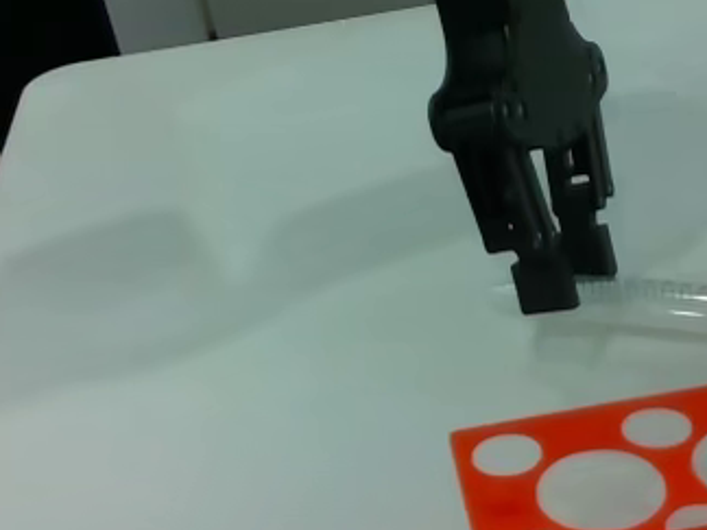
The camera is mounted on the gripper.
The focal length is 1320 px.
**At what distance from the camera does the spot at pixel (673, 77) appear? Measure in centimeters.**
63.7 cm

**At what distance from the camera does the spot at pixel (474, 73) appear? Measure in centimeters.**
42.3 cm

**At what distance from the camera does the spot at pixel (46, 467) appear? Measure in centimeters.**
44.0 cm

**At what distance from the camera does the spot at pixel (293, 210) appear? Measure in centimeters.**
56.9 cm

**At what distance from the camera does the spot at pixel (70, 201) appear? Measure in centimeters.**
60.2 cm

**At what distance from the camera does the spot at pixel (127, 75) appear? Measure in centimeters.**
72.4 cm

